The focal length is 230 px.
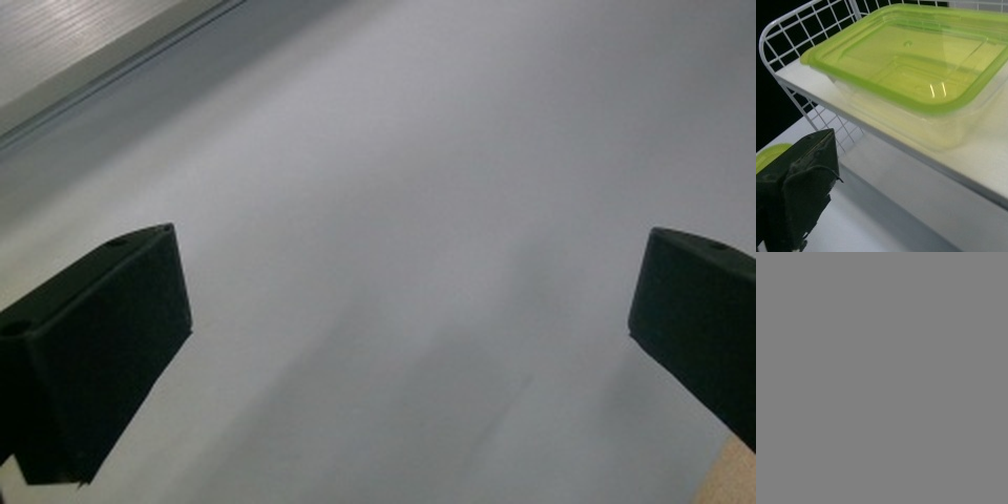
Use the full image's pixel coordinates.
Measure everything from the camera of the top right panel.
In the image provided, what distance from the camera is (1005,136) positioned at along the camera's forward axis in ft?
0.46

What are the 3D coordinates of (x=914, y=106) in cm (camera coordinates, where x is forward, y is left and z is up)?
(11.8, -1.7, 1.0)

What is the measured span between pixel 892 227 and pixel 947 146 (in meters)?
0.22

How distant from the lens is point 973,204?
0.30 meters

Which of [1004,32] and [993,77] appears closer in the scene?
[993,77]

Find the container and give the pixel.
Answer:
(921, 73)

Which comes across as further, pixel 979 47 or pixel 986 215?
pixel 986 215

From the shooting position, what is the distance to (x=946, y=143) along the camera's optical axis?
153mm

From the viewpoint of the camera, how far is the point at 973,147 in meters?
0.14

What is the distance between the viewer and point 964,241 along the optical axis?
270 mm

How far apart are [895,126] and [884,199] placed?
0.713ft

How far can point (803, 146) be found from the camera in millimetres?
83

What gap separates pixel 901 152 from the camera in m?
0.40

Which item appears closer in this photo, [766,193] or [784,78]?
[766,193]

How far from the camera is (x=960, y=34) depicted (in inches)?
7.20

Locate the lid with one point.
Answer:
(760, 162)

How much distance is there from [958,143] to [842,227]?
275 mm

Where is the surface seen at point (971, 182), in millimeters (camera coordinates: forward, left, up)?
(131, -54, -34)

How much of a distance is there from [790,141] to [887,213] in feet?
0.99
